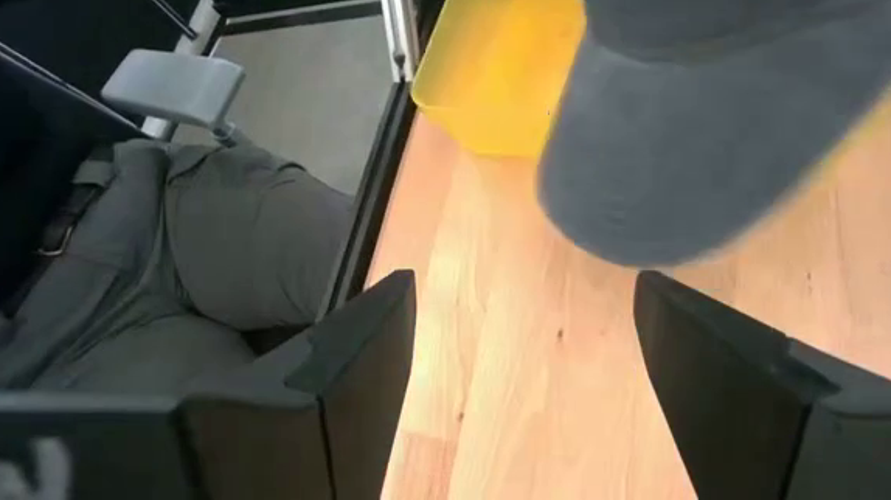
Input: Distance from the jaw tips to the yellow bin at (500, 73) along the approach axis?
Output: That'd be 0.316 m.
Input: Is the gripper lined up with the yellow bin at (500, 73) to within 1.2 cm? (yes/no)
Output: no
